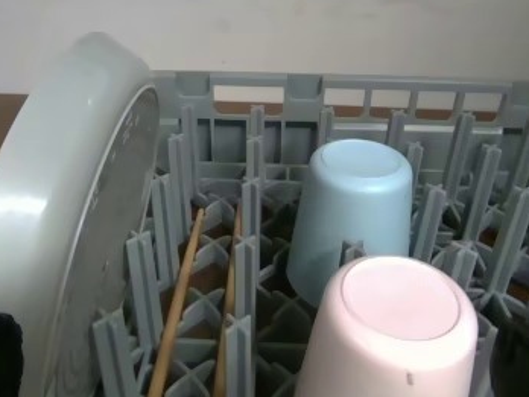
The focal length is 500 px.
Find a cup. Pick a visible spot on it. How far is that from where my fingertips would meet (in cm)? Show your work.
Where the fingertips would meet: pixel (253, 341), depth ≈ 9.5 cm
Cup: pixel (357, 186), depth ≈ 25.9 cm
Forward = object depth - fingertip depth = 25.9 - 9.5 = 16.4 cm
Right of the fingertips ≈ 5.5 cm
Down from the fingertips ≈ -2.1 cm
Distance = sqrt(forward^2 + right^2 + down^2) = sqrt(16.4^2 + 5.5^2 + (-2.1)^2) = 17.4 cm
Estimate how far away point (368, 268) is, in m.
0.202
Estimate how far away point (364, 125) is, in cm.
44.0
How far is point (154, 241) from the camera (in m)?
0.311
